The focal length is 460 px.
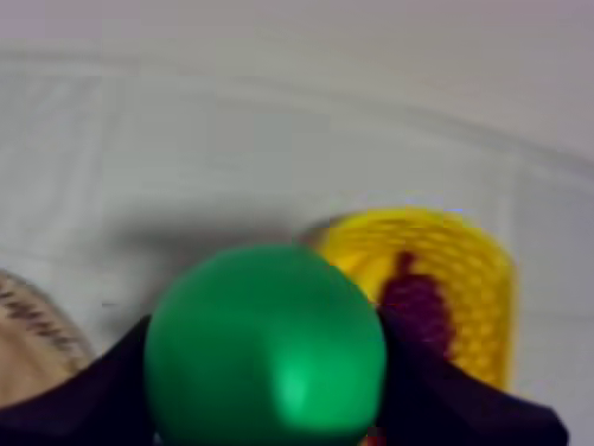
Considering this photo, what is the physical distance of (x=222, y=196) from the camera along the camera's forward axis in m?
0.424

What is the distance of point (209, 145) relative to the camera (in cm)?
43.4

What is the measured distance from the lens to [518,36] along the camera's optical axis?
1.261ft

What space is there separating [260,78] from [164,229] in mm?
184

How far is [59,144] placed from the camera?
406 millimetres

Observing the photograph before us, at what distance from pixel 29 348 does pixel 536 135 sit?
59.8 centimetres

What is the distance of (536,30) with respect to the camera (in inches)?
14.69

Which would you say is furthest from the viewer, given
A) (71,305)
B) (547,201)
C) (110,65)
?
(547,201)

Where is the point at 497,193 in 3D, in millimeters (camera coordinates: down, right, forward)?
(-33, 225, 484)

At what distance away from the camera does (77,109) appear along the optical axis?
41.7 cm

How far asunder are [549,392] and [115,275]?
0.474 meters

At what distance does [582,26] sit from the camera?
13.91 inches

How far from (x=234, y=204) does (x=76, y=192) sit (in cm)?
15.2

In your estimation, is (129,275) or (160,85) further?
(160,85)

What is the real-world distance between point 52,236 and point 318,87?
30.6 cm

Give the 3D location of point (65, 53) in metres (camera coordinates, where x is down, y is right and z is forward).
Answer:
(-0.183, -0.248, 0.429)

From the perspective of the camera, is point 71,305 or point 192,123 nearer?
point 71,305

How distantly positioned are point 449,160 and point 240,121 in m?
0.227

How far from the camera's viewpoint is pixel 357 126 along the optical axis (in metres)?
0.468

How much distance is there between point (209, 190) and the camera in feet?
1.389

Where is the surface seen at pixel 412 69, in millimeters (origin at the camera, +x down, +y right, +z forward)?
(-159, 119, 449)

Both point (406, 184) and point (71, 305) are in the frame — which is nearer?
point (71, 305)

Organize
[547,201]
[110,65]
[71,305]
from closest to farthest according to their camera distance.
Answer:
[71,305]
[110,65]
[547,201]
